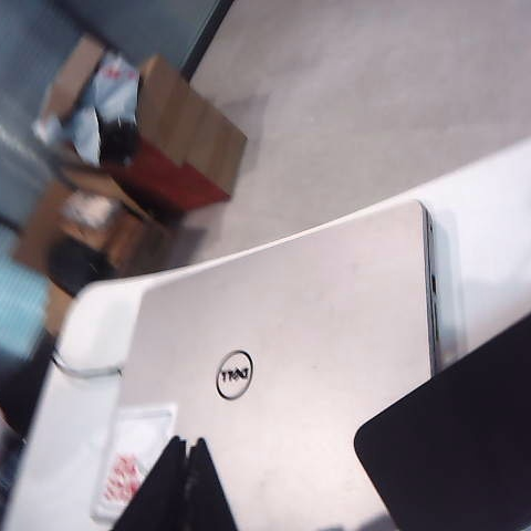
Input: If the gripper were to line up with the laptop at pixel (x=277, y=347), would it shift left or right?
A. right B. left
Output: A. right
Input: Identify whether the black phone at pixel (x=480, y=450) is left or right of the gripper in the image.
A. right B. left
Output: A. right
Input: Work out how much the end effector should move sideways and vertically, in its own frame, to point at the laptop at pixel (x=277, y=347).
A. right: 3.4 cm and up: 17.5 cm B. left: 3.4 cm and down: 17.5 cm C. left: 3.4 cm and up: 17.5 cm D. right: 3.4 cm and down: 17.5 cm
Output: D. right: 3.4 cm and down: 17.5 cm
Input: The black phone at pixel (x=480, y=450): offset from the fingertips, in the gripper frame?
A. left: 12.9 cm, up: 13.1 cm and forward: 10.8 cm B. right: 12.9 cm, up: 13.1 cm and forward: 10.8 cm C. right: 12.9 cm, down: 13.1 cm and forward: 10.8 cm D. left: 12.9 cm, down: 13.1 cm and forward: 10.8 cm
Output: C. right: 12.9 cm, down: 13.1 cm and forward: 10.8 cm
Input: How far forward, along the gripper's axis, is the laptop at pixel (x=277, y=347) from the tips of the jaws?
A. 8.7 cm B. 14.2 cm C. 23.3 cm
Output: C. 23.3 cm
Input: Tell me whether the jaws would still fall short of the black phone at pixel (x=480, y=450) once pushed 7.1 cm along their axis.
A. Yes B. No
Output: A. Yes
